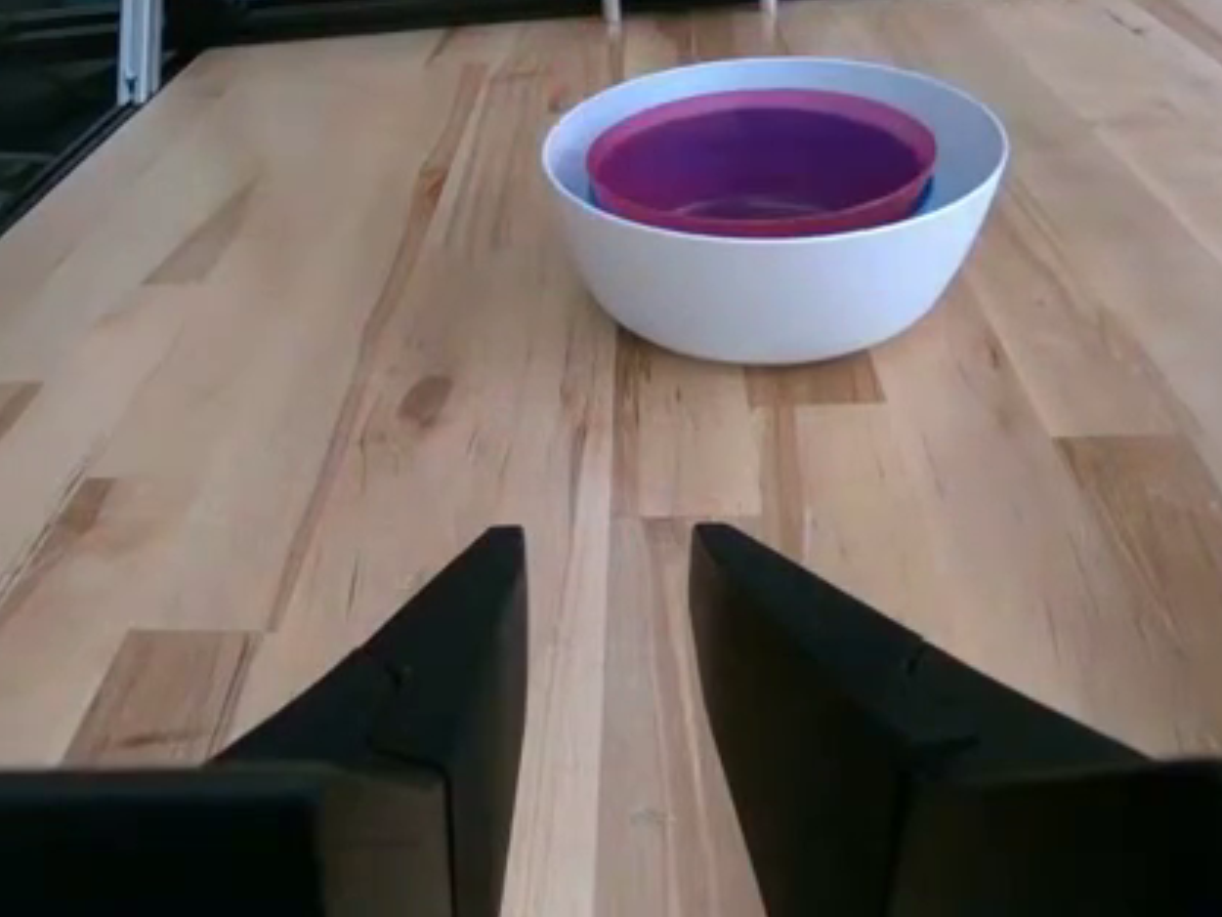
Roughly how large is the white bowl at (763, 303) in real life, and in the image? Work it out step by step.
Physical size ~ 13.6 cm
Opposite edges: (558, 210), (989, 210)
Size in the image = 989 - 558 = 431 px
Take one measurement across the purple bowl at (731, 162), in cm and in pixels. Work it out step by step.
Physical size ~ 12.0 cm
Opposite edges: (587, 164), (933, 164)
Size in the image = 933 - 587 = 346 px
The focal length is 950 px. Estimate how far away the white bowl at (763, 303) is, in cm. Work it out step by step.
Distance = focal length * physical size / size in the image = 950 * 13.6 / 431 = 30.0 cm
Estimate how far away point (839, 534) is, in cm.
26.7
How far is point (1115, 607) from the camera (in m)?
0.24
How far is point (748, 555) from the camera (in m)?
0.10
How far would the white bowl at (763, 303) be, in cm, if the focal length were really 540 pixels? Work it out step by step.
Distance = focal length * physical size / size in the image = 540 * 13.6 / 431 = 17.0 cm
